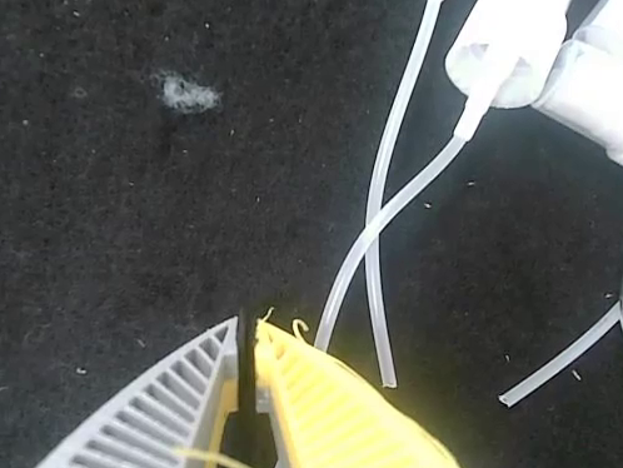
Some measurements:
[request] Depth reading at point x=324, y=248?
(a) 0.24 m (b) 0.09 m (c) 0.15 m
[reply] c
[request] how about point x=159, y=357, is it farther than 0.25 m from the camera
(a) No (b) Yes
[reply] a
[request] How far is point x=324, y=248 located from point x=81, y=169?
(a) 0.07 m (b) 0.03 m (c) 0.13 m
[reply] a
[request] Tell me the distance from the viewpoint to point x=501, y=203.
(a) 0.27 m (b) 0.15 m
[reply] b
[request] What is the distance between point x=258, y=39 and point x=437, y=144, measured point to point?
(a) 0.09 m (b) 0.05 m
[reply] b
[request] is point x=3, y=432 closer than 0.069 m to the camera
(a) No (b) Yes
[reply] a
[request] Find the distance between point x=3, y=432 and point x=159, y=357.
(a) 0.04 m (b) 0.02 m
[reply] a
